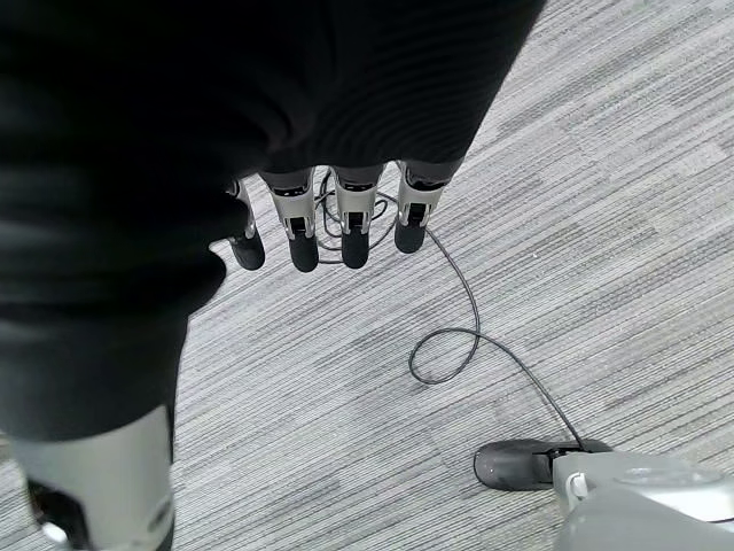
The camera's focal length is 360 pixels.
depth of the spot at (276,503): 24.7 inches.
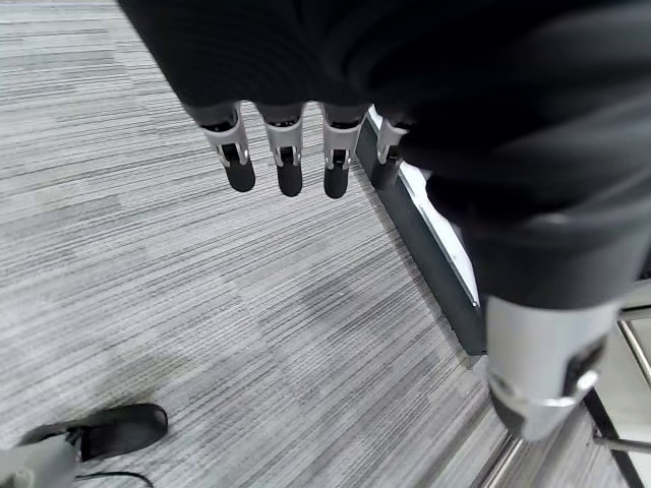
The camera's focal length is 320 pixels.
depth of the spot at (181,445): 20.7 inches.
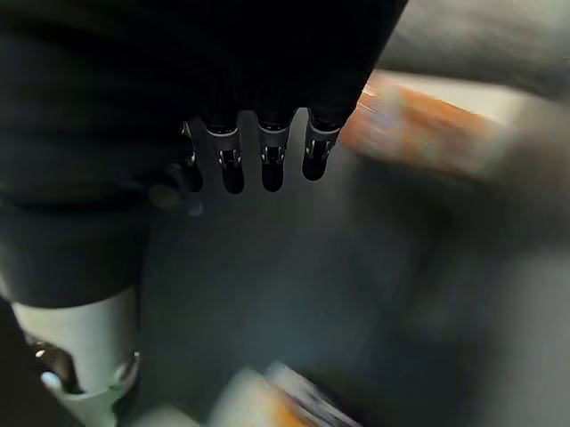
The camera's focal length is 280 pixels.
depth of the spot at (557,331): 5.8 inches.
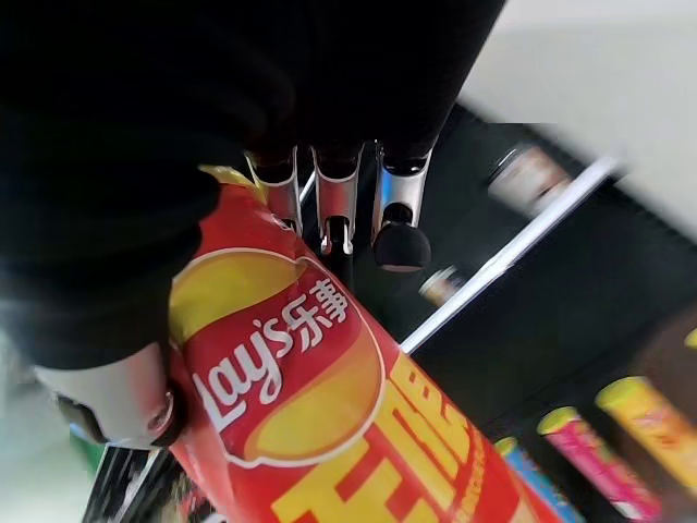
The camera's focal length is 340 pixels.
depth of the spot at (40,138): 1.7 inches.
